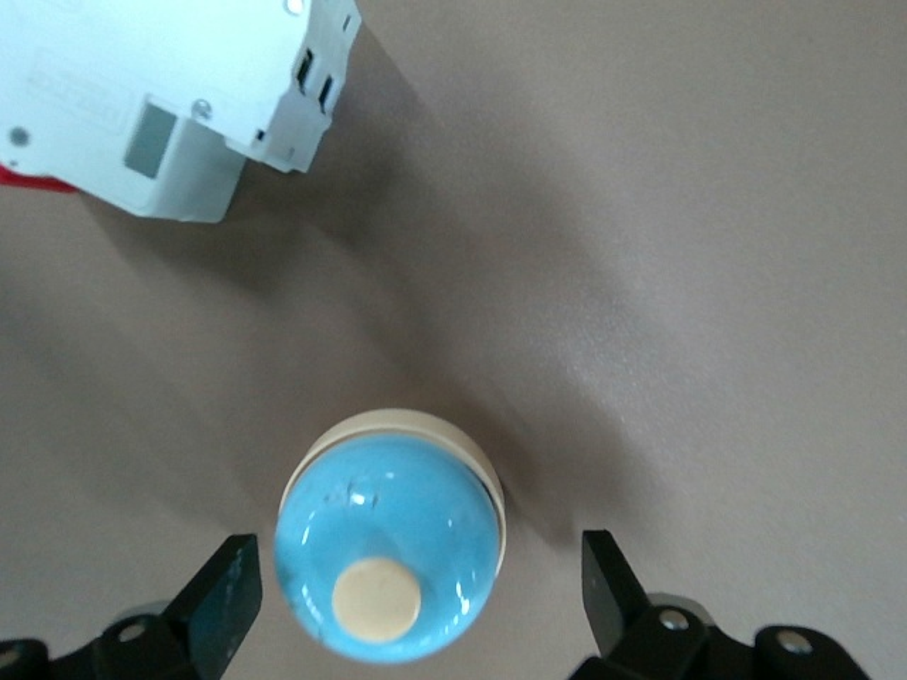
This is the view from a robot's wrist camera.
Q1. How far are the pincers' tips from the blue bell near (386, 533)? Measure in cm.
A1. 4.2cm, roughly.

